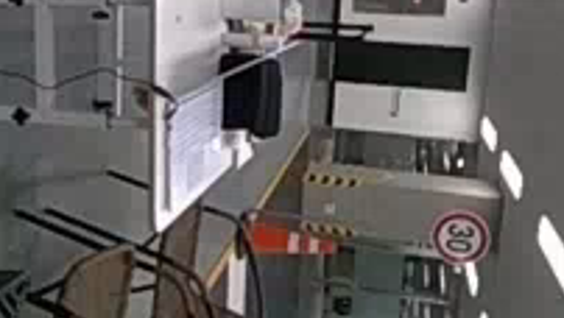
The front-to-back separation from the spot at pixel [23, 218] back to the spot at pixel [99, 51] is 1.1 ft.
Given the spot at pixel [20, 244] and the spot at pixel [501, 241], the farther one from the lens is the spot at pixel [501, 241].
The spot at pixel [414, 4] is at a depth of 31.9 ft.
